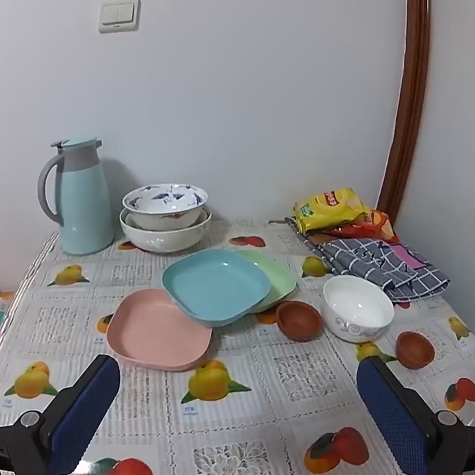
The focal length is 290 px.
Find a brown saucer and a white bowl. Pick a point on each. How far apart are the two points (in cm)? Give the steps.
Brown saucer: at (301, 323), depth ≈ 43.0 cm
White bowl: at (358, 311), depth ≈ 44.4 cm
Difference across the image ≈ 10.3 cm
Depth difference = 44.4 − 43.0 = 1.4 cm
Total distance = √(difference across the image² + depth difference²) = √(10.3² + 1.4²) = 10.4 cm
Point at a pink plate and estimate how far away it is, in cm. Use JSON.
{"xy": [150, 331], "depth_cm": 38.7}
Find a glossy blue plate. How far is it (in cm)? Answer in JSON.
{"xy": [214, 286], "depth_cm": 43.2}
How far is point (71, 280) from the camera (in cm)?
45.9
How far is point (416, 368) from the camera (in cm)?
36.2
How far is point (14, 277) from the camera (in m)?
0.646
